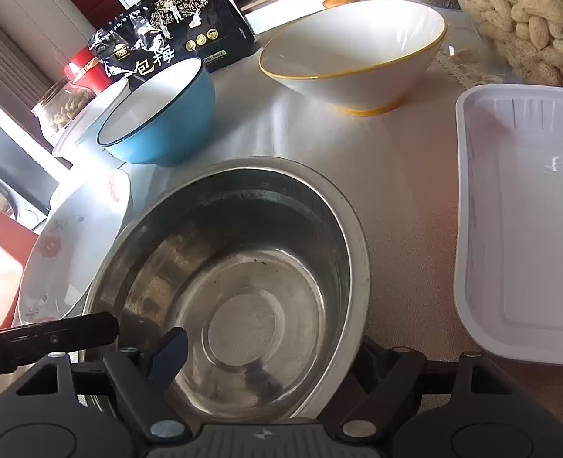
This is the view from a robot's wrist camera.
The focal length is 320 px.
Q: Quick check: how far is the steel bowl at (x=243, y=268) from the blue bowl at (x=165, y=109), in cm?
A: Somewhere around 16.8 centimetres.
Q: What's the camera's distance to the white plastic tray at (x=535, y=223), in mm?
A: About 148 millimetres.
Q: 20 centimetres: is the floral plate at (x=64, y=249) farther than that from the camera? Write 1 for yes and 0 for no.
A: 1
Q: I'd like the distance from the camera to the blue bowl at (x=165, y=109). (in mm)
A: Somewhere near 258 millimetres.
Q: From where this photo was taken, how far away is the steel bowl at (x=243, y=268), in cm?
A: Close to 18.2 centimetres.
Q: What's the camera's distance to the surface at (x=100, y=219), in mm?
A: 327 millimetres from the camera.
